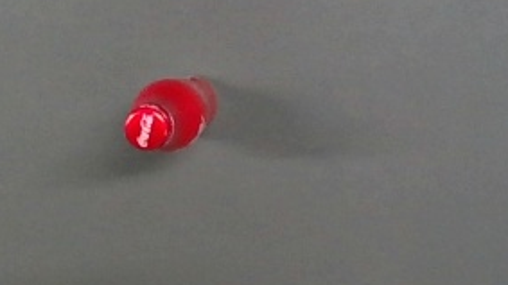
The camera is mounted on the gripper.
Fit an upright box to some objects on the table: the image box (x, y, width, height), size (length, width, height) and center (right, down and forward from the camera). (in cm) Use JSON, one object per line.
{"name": "red bottle", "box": [124, 77, 93, 75], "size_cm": [5.2, 4.6, 14.7], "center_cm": [-5.7, -2.6, 53.0]}

